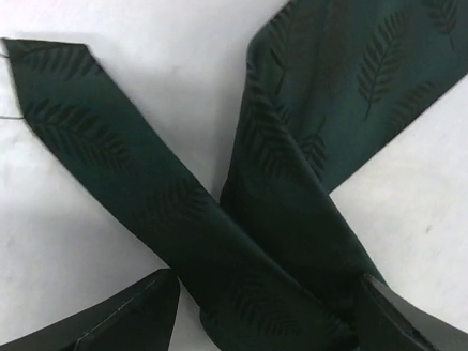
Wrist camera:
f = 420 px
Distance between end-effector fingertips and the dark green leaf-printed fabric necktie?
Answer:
about 9.5 cm
